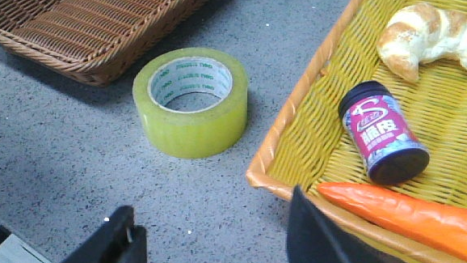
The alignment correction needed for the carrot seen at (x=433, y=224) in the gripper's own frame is 152 mm right and 92 mm down.
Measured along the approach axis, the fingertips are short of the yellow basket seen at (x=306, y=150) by 206 mm.
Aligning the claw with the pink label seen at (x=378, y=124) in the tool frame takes 135 mm right and 44 mm down.
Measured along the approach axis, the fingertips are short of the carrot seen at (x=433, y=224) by 137 mm.
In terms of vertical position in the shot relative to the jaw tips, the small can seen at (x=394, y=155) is further up.
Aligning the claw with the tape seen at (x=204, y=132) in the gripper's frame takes 7 mm left and 62 mm down.
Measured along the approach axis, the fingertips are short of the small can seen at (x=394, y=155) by 178 mm.
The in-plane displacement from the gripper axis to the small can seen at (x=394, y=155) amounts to 138 mm right and 59 mm down.
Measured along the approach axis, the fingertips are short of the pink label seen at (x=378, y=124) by 205 mm.
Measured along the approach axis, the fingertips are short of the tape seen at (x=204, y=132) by 233 mm.
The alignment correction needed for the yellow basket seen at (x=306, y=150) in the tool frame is 79 mm right and 67 mm down.
